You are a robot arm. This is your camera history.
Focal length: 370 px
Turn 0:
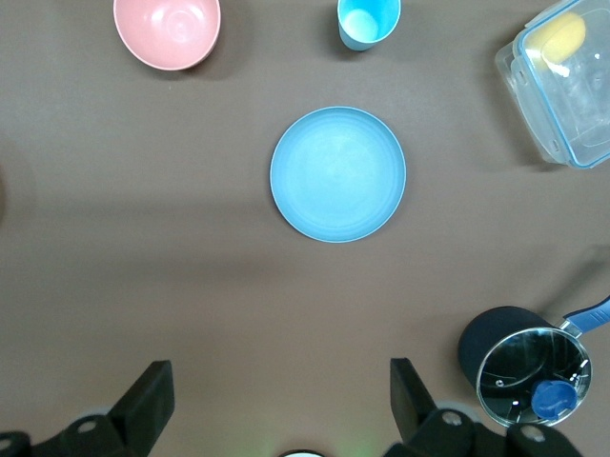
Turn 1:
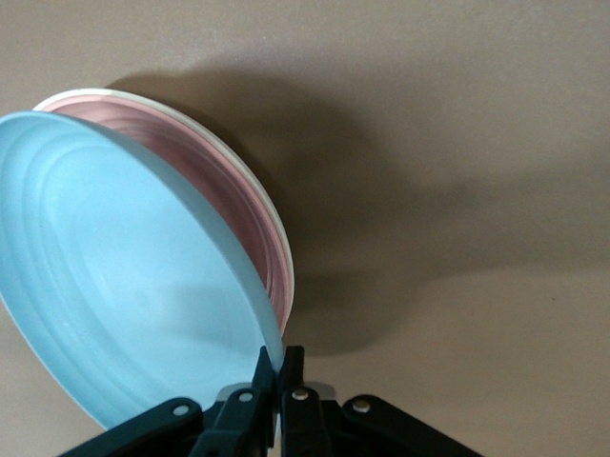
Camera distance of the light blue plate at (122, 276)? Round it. The camera is 19 cm from the light blue plate at (122, 276).
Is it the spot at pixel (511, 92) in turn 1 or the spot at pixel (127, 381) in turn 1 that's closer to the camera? The spot at pixel (511, 92) in turn 1, I think.
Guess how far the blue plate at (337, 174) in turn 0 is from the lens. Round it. That's 56 cm.
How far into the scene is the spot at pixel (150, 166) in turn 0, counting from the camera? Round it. Approximately 56 cm.
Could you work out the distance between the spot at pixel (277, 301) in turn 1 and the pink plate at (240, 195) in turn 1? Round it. Roughly 6 cm.
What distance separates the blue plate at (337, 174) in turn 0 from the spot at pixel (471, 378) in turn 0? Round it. ~38 cm
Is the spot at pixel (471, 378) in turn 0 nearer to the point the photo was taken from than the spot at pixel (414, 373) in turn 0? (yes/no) No.
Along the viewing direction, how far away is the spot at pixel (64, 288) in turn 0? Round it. It's roughly 59 cm from the lens.
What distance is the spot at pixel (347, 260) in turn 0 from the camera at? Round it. The spot at pixel (347, 260) in turn 0 sits about 59 cm away.
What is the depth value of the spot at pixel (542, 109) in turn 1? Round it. About 16 cm.
